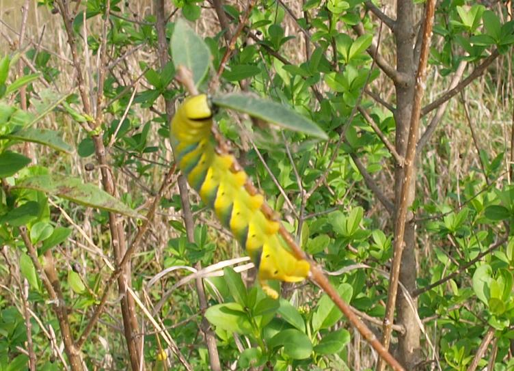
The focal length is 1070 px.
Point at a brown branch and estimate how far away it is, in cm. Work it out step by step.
Pixel: (459, 269)
Endpoints: (413, 298), (508, 238)
Span in pixels = sqrt((508 - 413)**2 + (298 - 238)**2) = 112 px
Actual span ~ 9.9 cm
Depth = focal length * actual span / span in pixels = 1070 * 9.9 / 112 = 94.6 cm
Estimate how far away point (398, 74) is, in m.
0.942
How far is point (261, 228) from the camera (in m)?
0.566
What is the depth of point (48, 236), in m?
0.749
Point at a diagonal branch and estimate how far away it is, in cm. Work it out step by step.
Pixel: (461, 83)
Endpoints: (422, 115), (499, 52)
Span in pixels = sqrt((499 - 422)**2 + (115 - 52)**2) = 99 px
Actual span ~ 8.7 cm
Depth = focal length * actual span / span in pixels = 1070 * 8.7 / 99 = 94.0 cm
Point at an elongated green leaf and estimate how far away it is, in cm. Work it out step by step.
Pixel: (76, 193)
Endpoints: (24, 179), (137, 213)
Span in pixels = sqrt((137 - 24)**2 + (213 - 179)**2) = 118 px
Actual span ~ 7.3 cm
Depth = focal length * actual span / span in pixels = 1070 * 7.3 / 118 = 66.2 cm
